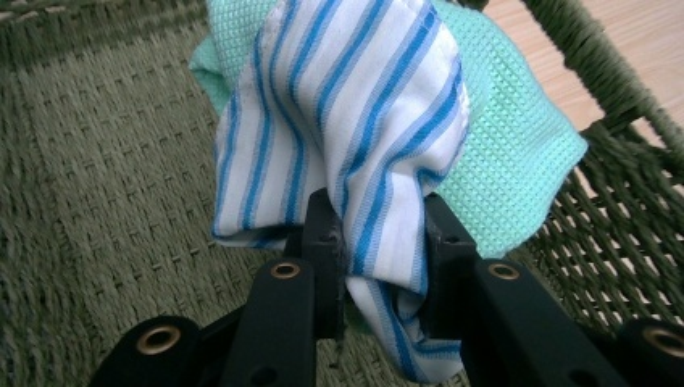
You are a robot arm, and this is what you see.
Next, the distance between the spot at [75, 295] and the spot at [197, 105]. (Unit: cm) Digits only.
13.1
Next, the distance between the spot at [596, 307] and the spot at [400, 353]. (Unit: cm) Digits only.
17.7
Next, the distance between the spot at [239, 241] and the spot at [166, 105]. (Unit: cm) Digits only.
15.9
For this image, determine the depth of the spot at [75, 295]. (Unit: cm) Digits only.
18.6
